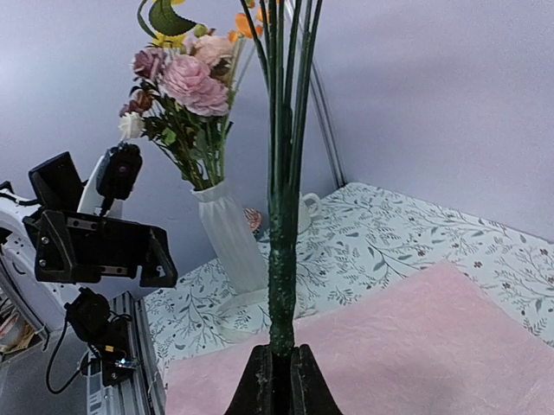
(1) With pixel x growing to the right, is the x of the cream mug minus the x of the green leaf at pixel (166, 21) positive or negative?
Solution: positive
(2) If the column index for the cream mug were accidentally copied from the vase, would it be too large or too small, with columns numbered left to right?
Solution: too small
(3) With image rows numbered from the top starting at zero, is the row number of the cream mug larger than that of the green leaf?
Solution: yes
